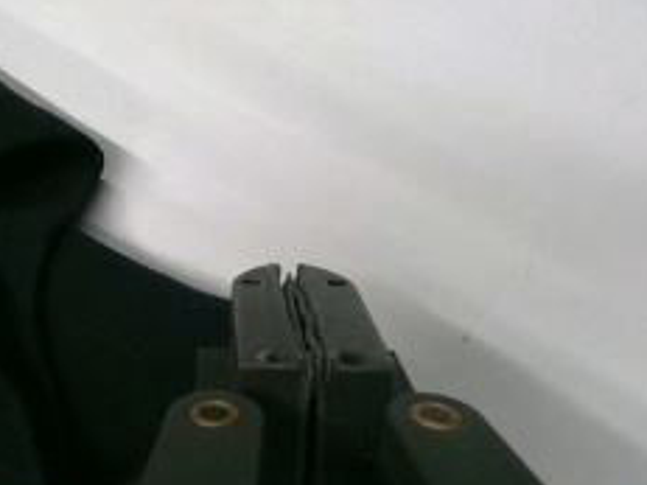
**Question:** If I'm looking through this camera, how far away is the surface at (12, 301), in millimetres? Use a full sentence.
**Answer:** The camera is separated from the surface at (12, 301) by 139 millimetres.

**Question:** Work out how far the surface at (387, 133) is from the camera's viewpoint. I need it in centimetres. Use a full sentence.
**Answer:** The z-distance from the camera to the surface at (387, 133) is 16.0 centimetres.

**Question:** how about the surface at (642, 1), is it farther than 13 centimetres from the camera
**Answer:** Yes.

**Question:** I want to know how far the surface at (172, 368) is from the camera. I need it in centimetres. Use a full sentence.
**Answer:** From where the picture was taken, the surface at (172, 368) is about 12.4 centimetres away.

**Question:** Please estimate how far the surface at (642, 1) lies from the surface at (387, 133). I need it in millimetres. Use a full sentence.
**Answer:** Measured in 3D, the distance from the surface at (642, 1) to the surface at (387, 133) is 73 millimetres.

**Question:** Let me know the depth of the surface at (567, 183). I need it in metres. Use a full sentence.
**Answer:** Seen from the camera, the surface at (567, 183) lies at a depth of 0.150 metres.

